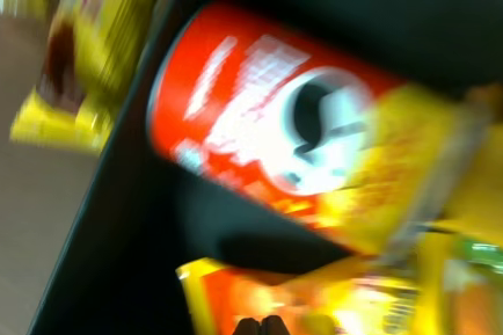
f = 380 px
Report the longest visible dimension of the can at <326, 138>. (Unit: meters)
approx. 0.100 metres
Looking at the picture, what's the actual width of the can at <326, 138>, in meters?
approx. 0.057 metres
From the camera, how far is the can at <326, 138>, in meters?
approx. 0.117 metres
